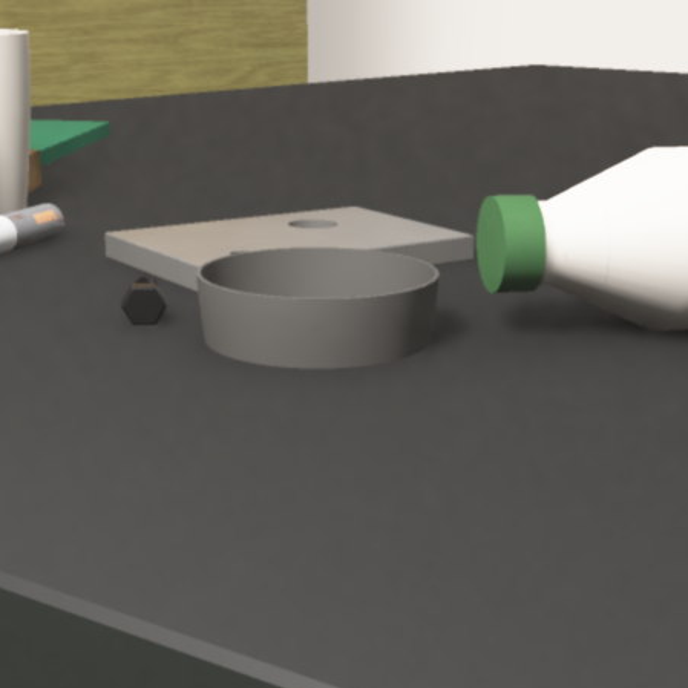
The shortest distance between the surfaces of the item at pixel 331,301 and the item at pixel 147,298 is 14 millimeters.
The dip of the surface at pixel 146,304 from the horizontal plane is 90 deg.
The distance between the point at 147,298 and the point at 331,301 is 77 millimeters.
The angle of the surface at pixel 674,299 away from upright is 27 deg.
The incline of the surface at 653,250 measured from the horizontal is 86 deg.
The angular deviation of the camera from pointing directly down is 74 deg.
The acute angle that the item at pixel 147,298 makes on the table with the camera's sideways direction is 83 deg.
